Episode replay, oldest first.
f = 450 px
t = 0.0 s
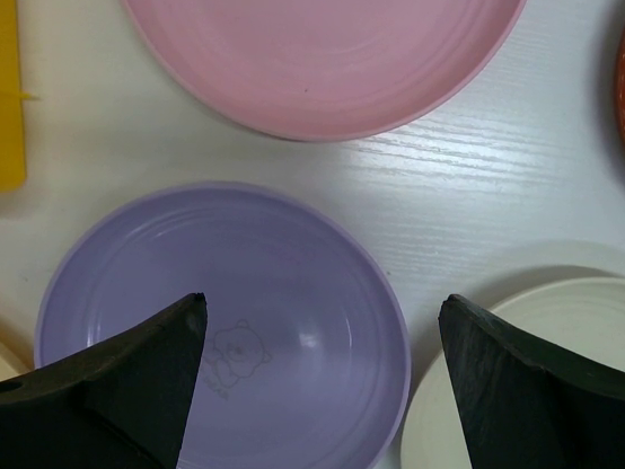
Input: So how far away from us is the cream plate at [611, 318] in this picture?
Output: 0.244 m.
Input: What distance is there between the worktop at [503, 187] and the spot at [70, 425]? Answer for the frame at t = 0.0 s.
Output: 0.228 m.
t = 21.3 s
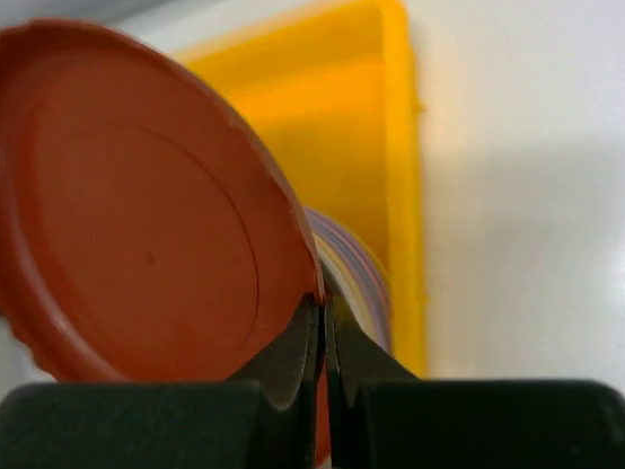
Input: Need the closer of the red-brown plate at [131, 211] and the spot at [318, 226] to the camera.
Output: The red-brown plate at [131, 211].
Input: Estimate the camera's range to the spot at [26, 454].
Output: 0.031 m.
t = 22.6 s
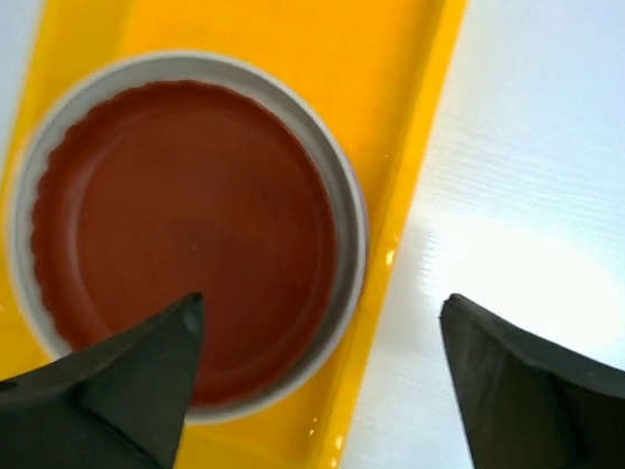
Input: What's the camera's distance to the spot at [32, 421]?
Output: 0.064 m.
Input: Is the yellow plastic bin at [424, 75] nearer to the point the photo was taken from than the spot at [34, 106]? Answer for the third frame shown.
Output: Yes.
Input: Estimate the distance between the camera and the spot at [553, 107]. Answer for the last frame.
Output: 0.284 m.
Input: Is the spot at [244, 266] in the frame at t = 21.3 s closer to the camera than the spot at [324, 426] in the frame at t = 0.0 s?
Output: Yes.
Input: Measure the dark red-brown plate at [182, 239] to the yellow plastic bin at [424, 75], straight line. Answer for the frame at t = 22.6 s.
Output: 0.162 m.
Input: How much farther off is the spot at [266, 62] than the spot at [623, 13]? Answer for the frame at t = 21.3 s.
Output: 0.106 m.
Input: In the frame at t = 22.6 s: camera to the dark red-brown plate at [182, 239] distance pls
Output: 0.255 m.
